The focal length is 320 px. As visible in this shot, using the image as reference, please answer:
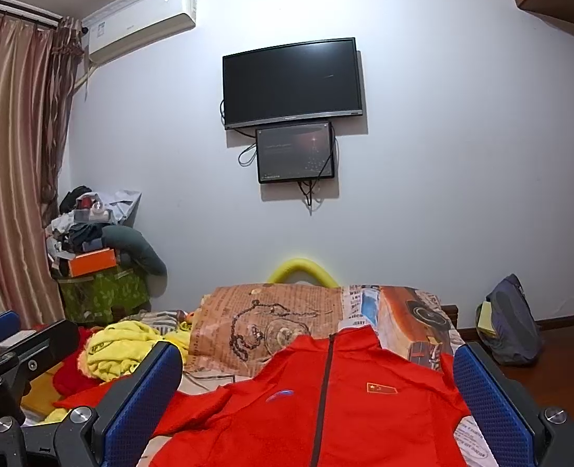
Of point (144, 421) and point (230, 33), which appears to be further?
point (230, 33)

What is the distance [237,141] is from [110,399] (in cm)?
171.5

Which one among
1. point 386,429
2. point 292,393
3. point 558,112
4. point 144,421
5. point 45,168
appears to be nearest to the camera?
point 144,421

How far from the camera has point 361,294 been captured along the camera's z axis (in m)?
0.949

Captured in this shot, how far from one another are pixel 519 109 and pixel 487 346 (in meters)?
1.324

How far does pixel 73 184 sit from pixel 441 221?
2.423 meters

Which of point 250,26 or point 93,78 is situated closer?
point 250,26

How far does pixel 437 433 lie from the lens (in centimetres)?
37.6

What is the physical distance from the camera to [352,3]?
1428 millimetres

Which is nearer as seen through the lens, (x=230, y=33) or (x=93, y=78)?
(x=230, y=33)

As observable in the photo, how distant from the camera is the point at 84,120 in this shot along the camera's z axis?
1873 millimetres

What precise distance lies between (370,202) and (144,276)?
1418 millimetres

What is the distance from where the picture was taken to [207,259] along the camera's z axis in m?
1.821

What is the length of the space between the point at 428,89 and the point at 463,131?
0.284 metres

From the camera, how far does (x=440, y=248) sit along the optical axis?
155.2cm

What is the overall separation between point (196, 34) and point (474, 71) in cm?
160.4

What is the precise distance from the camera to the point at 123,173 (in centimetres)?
185.6

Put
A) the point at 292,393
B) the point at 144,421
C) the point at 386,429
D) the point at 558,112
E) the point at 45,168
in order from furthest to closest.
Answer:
the point at 45,168, the point at 558,112, the point at 292,393, the point at 386,429, the point at 144,421

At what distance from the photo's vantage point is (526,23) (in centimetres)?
120.7

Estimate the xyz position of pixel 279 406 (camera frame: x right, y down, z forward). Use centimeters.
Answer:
(-1.8, 31.5, 52.7)

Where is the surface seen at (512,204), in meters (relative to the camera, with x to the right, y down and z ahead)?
(1.209, -0.178, 1.426)

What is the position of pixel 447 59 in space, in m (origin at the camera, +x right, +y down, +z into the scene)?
(0.830, -0.949, 1.380)

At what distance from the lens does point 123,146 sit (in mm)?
1831
